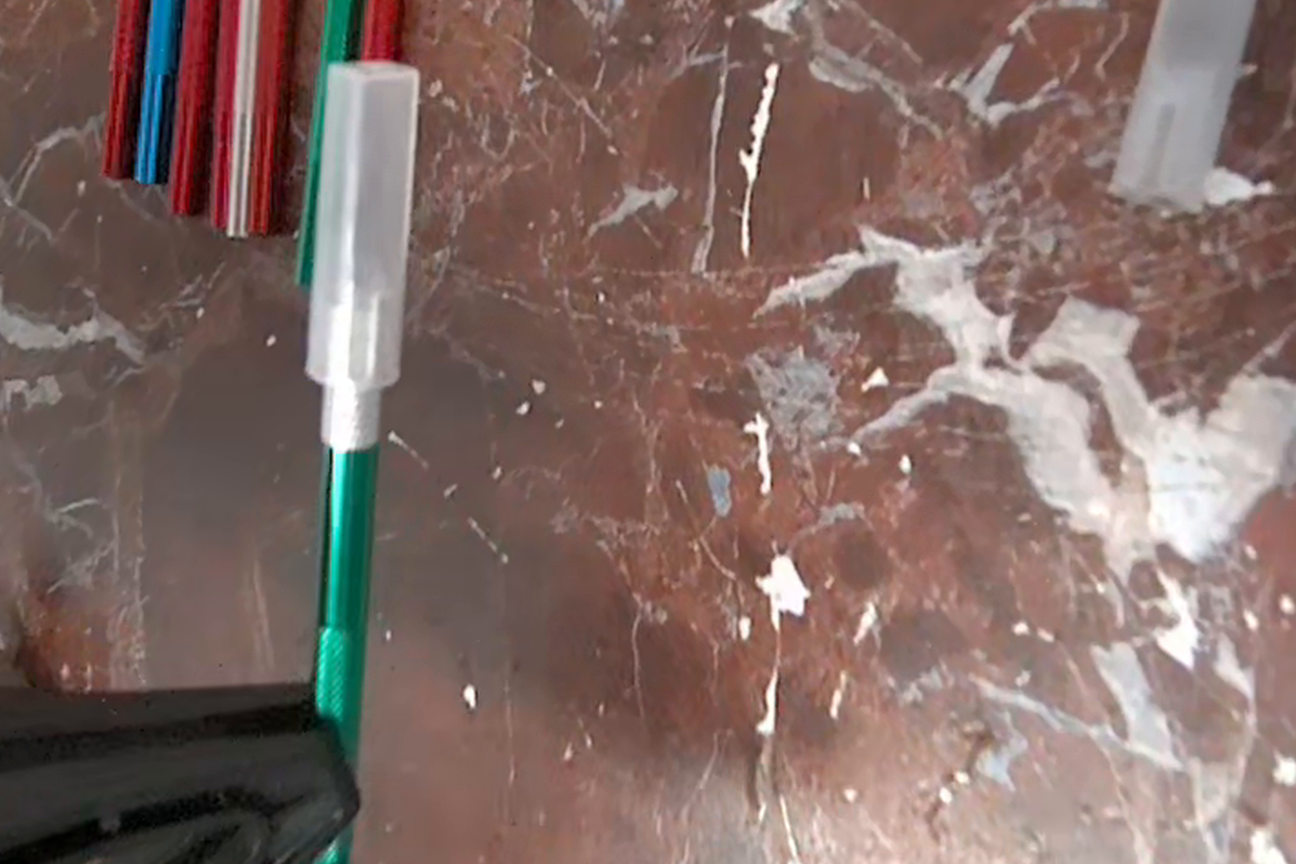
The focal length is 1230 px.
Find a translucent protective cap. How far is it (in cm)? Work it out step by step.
Position in the image: (363, 159)
Endpoints: (346, 449), (372, 64)
Span in pixels = √((372 - 346)² + (449 - 64)²) = 386 px
True span ≈ 4.9 cm
Distance = focal length · true span / span in pixels = 1230 · 4.9 / 386 = 15.6 cm
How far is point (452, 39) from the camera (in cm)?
26.6
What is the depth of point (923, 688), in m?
0.200
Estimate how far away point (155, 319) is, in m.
0.332
